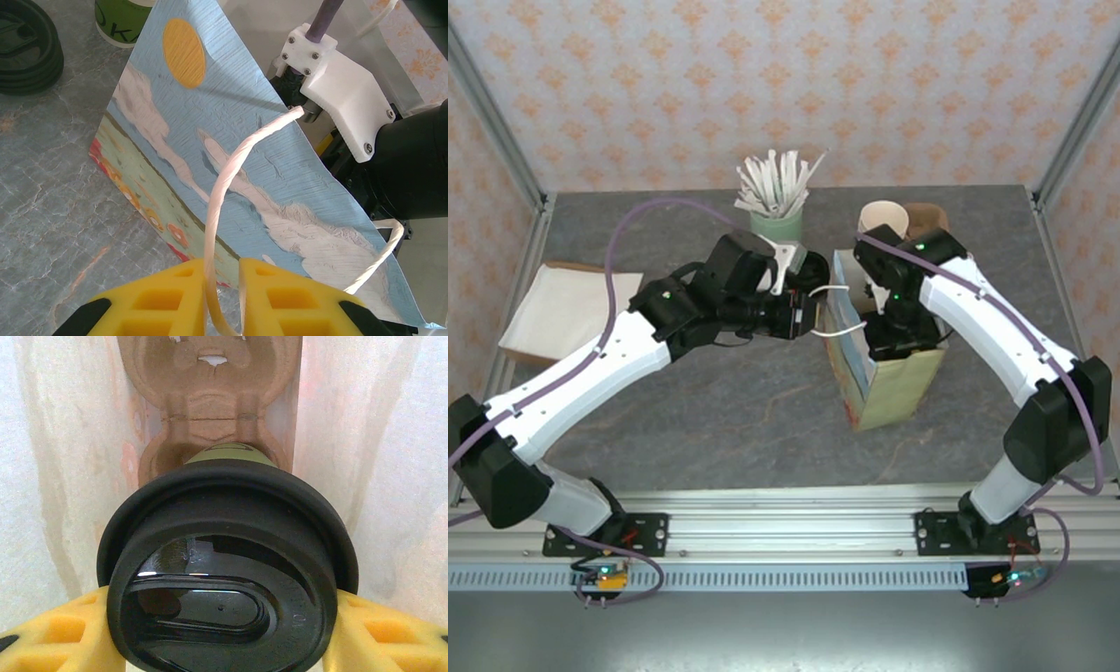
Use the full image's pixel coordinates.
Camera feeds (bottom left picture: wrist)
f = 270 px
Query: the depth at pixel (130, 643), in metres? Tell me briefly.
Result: 0.060 meters, roughly.
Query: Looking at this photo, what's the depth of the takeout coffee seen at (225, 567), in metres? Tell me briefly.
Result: That's 0.070 meters.
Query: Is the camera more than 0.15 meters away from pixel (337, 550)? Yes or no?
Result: no
